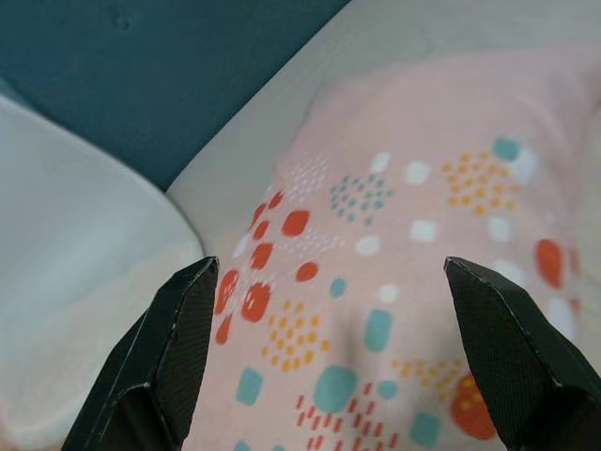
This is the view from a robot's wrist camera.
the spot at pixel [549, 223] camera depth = 0.29 m
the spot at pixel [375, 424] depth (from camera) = 0.22 m
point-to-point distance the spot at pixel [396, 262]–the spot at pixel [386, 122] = 0.17 m
